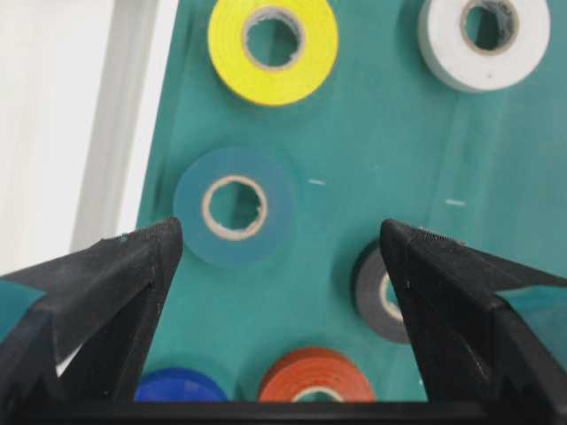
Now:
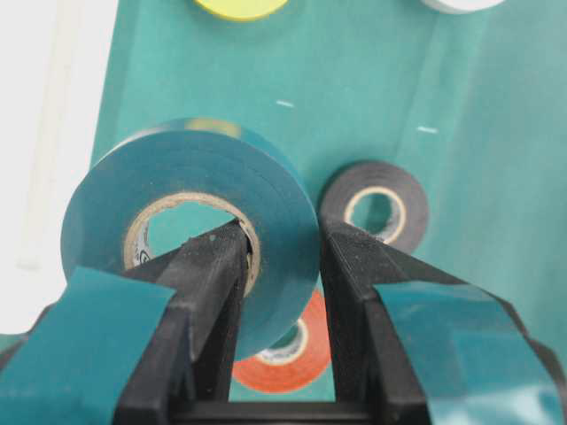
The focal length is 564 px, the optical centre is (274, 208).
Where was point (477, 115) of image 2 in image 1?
[502, 187]
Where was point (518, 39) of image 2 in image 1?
[537, 114]
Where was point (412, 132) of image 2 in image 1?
[440, 204]
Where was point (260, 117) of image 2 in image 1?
[293, 196]
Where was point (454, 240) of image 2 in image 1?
hidden
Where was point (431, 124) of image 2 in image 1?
[459, 197]
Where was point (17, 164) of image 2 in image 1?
[60, 248]
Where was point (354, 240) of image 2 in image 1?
on the gripper
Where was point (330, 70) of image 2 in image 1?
[359, 149]
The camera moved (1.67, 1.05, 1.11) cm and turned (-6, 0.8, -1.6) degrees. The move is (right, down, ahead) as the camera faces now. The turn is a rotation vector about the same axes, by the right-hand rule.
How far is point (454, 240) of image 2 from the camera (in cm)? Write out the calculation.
Match in image 1: hidden, so can't triangulate
Depth: about 37.1 cm
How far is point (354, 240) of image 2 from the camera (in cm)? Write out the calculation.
Match in image 1: it moves with the camera, so can't triangulate
Depth: about 13.4 cm
